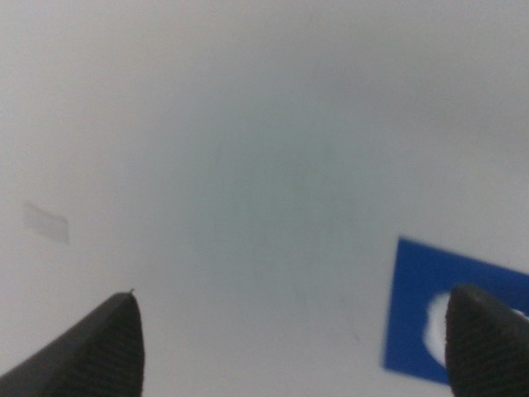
<question>how much to move the arm left or right and up or down so it lines up with the shoe at (434,331)
a) 11.3 centimeters to the left; 15.2 centimeters up
b) 11.3 centimeters to the right; 15.2 centimeters up
c) 11.3 centimeters to the left; 15.2 centimeters down
d) 11.3 centimeters to the right; 15.2 centimeters down</question>
<answer>d</answer>
<question>How far must the jaws travel forward to reach the level of the shoe at (434,331)?
a) 10.0 centimeters
b) 4.7 centimeters
c) 21.1 centimeters</question>
<answer>c</answer>
